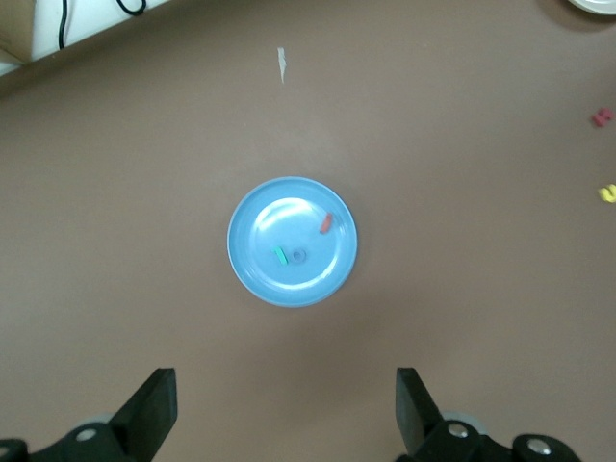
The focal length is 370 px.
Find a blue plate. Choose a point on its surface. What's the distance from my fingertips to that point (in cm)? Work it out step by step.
Where the fingertips would meet: at (287, 376), depth ≈ 16.4 cm
Blue plate: at (292, 238), depth ≈ 58.5 cm
Forward = object depth - fingertip depth = 58.5 - 16.4 = 42.1 cm
Right of the fingertips ≈ -1.9 cm
Down from the fingertips ≈ -5.8 cm
Distance = √(forward² + right² + down²) = √(42.1² + (-1.9)² + (-5.8)²) = 42.5 cm
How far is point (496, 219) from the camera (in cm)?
59.5
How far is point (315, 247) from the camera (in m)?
0.585
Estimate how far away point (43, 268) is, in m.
0.586
